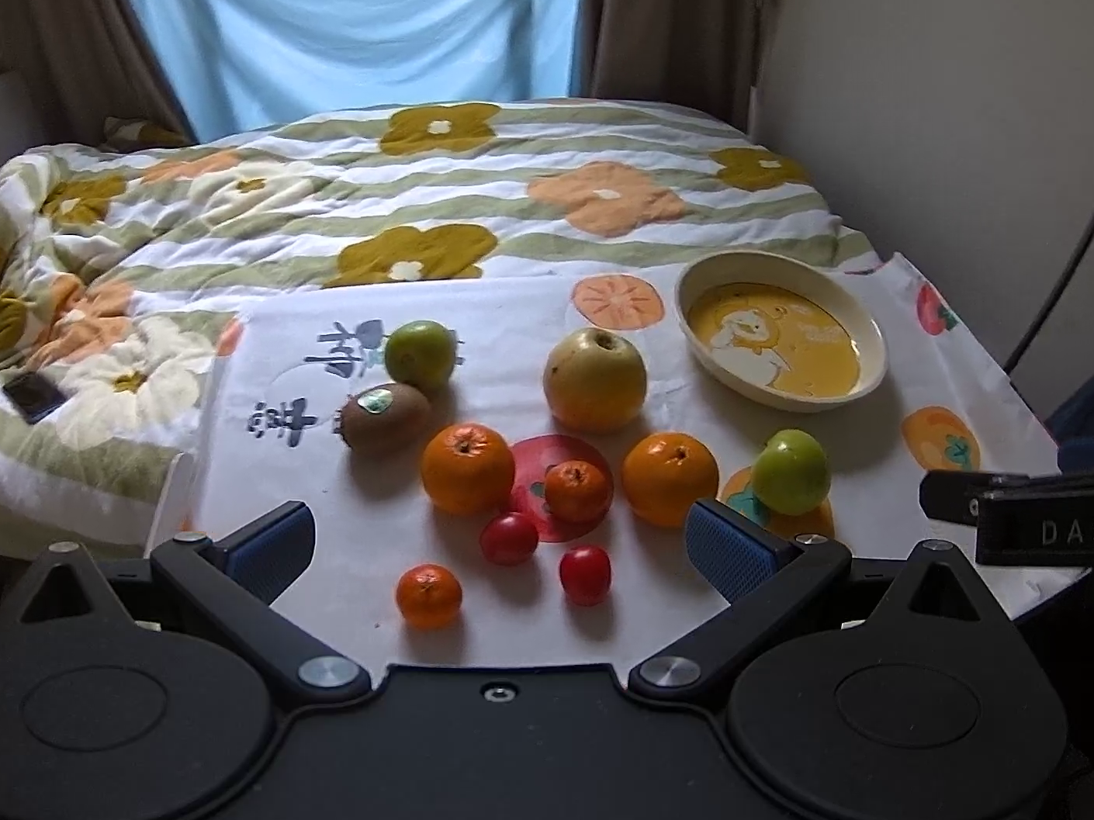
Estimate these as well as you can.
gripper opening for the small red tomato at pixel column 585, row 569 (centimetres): 2.8
